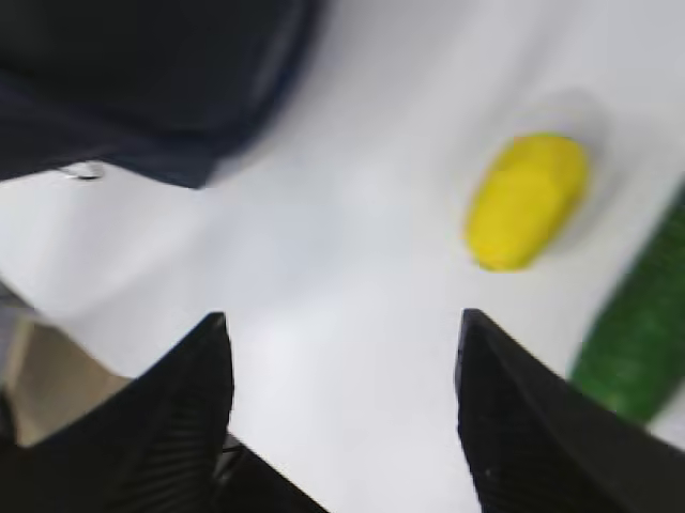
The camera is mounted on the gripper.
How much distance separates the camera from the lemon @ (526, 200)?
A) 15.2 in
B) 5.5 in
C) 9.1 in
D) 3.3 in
C)
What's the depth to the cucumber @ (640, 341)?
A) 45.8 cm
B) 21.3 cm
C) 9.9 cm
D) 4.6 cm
B)
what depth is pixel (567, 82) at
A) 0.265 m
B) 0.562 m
A)
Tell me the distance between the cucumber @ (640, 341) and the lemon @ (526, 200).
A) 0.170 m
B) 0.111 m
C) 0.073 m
C)
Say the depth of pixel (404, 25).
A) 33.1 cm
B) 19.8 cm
A)
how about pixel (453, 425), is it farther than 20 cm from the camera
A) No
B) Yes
B)
